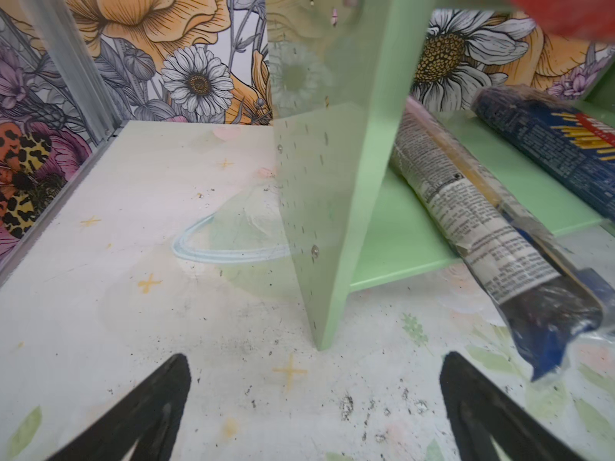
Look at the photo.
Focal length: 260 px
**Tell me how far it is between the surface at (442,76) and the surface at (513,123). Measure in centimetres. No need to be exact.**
27

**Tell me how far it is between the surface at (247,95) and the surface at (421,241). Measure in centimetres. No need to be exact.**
46

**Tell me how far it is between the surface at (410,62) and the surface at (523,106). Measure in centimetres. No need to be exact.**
30

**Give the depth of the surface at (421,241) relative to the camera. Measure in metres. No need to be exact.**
0.20

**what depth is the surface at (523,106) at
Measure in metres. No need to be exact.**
0.27

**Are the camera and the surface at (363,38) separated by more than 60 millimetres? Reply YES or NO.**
YES

